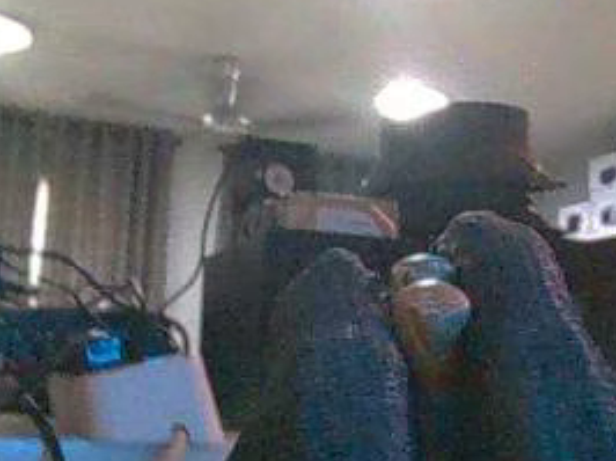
At what distance from the camera does the spot at pixel x=573, y=344 appear? Say it as you would aloud.

Seven centimetres.

How much extra distance from the camera does the spot at pixel x=105, y=362 have compared with the spot at pixel x=445, y=376? Say it as you would aloud.

Forty-three centimetres.

Estimate how far from the lens the spot at pixel x=79, y=362 is. Say it as you would aloud.

Fifty-two centimetres.

Which has more distance from the camera: the spot at pixel x=494, y=327 or the spot at pixel x=406, y=188?

The spot at pixel x=406, y=188.

distance from camera to the spot at pixel x=591, y=459? Say it as you would aloud.

Six centimetres.

Next, the distance between the spot at pixel x=573, y=344 and the spot at pixel x=105, y=362. Say it as you would aloud.

Forty-six centimetres.

